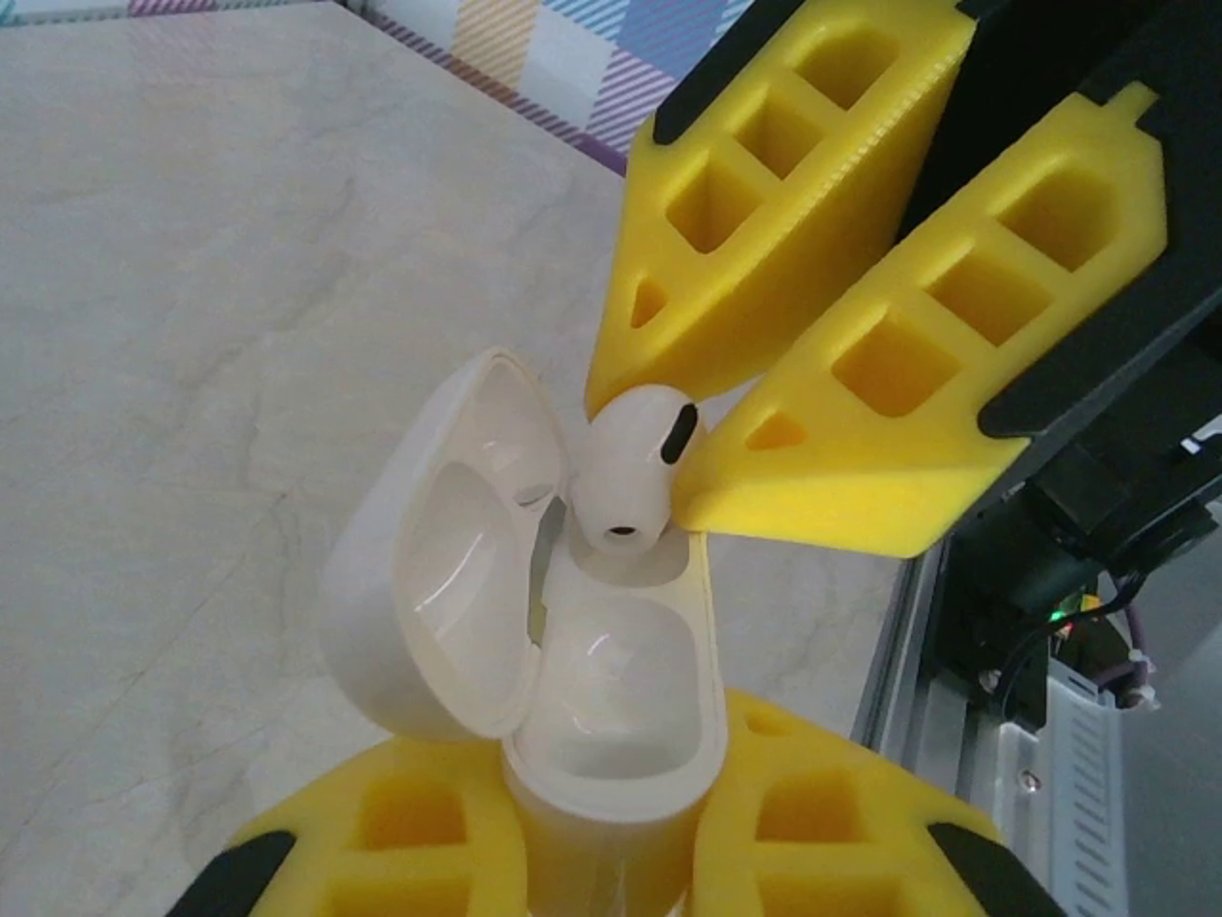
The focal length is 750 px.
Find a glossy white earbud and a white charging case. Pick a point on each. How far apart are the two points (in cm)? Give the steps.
Glossy white earbud: at (638, 440), depth ~ 8.9 cm
White charging case: at (608, 715), depth ~ 7.2 cm
Gap across the image ~ 2.7 cm
Depth gap = 8.9 - 7.2 = 1.7 cm
Total distance = sqrt(gap across the image**2 + depth gap**2) = sqrt(2.7**2 + 1.7**2) = 3.2 cm
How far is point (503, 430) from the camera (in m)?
0.097
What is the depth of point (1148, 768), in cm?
41.0
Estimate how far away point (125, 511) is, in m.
0.310
